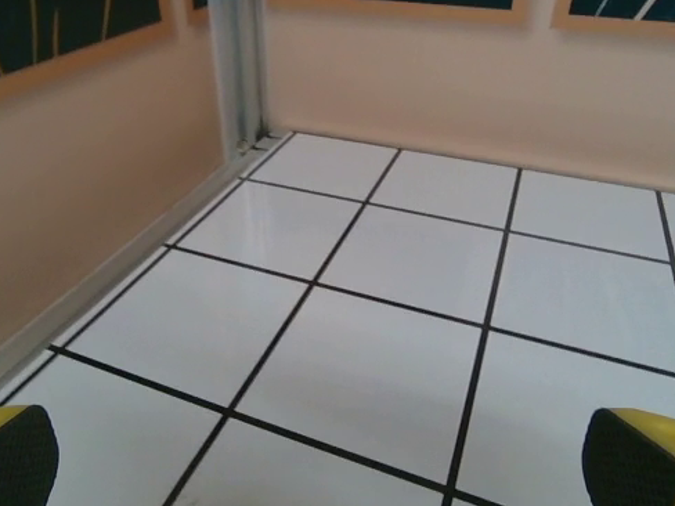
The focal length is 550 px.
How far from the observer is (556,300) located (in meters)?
0.318

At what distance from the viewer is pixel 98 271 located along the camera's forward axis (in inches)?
13.45

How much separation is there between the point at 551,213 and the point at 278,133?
28.0 centimetres

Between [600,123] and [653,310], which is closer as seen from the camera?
[653,310]

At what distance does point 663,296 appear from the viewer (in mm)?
321

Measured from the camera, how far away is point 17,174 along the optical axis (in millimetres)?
315

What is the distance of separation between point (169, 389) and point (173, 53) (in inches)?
11.52

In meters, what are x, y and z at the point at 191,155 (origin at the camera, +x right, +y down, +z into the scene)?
(-0.131, -0.088, 0.483)

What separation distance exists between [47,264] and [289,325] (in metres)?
0.170

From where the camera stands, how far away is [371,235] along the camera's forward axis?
0.371 meters

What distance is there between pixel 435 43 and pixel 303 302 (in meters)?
0.271

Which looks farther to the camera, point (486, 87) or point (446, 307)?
point (486, 87)

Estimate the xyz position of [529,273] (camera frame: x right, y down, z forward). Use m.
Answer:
(0.116, 0.012, 0.338)

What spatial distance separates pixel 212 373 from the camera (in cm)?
26.9

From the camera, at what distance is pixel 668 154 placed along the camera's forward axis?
17.13 inches

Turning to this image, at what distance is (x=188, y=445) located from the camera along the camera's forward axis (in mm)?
236

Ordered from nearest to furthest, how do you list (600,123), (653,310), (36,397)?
(36,397) → (653,310) → (600,123)

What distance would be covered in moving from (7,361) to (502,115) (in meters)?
0.406

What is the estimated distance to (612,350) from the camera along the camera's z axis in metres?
0.286

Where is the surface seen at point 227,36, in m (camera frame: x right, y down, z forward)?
(-0.099, -0.195, 0.481)

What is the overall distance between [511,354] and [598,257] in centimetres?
11.4

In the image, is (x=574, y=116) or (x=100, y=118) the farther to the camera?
(x=574, y=116)

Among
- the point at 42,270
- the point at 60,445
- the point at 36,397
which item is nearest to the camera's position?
the point at 60,445
